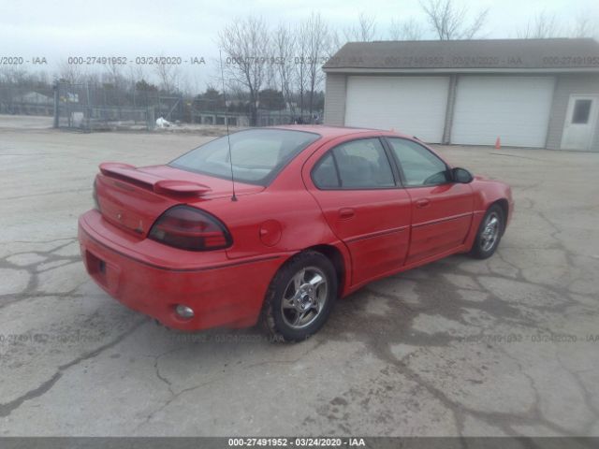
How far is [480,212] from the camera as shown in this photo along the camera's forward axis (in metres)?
4.51

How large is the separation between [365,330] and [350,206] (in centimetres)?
95

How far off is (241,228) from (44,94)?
160 ft

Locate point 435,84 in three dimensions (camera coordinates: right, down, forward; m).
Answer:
(6.22, -6.39, 19.72)

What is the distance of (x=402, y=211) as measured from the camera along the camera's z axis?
354 cm

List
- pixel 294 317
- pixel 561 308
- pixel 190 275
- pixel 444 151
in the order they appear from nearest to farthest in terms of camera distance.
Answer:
1. pixel 190 275
2. pixel 294 317
3. pixel 561 308
4. pixel 444 151

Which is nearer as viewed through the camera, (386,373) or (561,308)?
(386,373)

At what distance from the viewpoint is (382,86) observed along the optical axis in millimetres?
20391

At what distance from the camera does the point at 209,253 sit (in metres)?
2.46

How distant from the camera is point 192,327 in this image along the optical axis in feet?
8.16

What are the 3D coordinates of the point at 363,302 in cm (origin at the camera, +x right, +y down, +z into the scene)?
(55, 68, 374)

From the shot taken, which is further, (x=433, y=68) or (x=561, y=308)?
(x=433, y=68)

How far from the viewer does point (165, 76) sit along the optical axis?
36.3 metres

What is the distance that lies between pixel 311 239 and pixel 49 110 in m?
49.0

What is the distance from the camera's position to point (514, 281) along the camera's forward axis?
432 cm

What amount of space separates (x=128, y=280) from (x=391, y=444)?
1734 millimetres

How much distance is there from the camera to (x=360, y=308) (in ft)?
11.9

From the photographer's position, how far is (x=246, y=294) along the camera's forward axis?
262 cm

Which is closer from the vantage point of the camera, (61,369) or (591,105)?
(61,369)

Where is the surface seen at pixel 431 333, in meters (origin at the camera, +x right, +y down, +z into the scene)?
(1.00, 0.82, 3.26)

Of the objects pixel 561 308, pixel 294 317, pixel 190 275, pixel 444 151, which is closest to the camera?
pixel 190 275

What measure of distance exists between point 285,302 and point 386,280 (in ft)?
5.34

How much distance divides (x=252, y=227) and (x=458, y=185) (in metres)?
2.45
